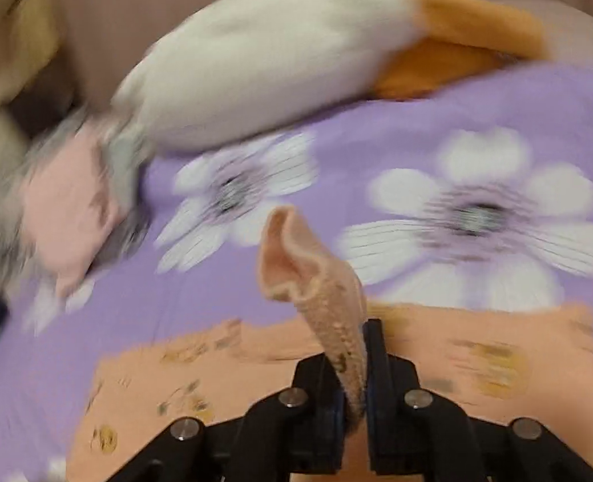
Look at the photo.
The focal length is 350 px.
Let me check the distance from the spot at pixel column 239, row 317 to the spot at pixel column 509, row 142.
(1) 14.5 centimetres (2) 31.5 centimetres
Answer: (2) 31.5 centimetres
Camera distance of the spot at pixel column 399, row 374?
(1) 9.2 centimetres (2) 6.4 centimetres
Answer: (1) 9.2 centimetres
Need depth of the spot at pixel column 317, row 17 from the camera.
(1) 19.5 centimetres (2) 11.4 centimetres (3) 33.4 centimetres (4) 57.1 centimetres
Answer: (3) 33.4 centimetres
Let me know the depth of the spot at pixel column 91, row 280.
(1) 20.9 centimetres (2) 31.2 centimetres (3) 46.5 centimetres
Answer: (3) 46.5 centimetres
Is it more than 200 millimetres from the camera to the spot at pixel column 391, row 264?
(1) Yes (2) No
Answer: (1) Yes
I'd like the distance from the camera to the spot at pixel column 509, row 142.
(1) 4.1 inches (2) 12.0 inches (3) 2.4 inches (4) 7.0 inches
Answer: (2) 12.0 inches
